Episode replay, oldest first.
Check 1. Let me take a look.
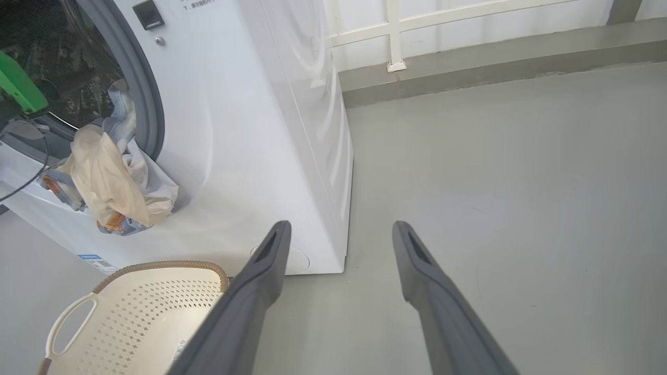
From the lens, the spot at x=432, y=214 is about 52.5 cm away.
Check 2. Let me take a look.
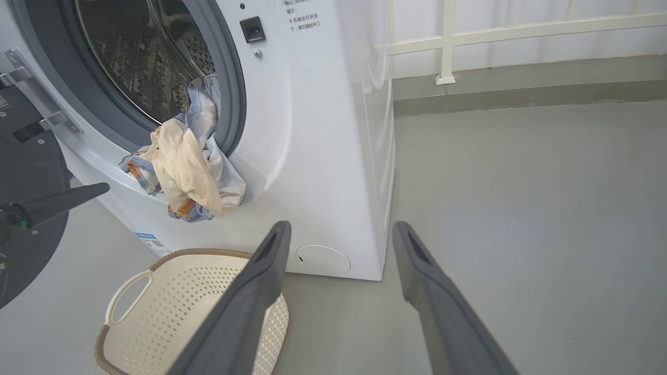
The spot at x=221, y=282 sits 51.9 cm from the camera.
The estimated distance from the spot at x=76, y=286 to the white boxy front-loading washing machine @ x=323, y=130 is 86.8 cm.
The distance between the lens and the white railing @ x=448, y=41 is 85.4 cm.
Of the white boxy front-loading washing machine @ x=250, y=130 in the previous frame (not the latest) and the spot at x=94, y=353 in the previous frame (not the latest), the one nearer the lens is the white boxy front-loading washing machine @ x=250, y=130 in the previous frame (not the latest).
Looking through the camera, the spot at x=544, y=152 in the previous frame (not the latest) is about 57.0 cm away.
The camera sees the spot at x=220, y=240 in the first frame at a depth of 42.2 cm.
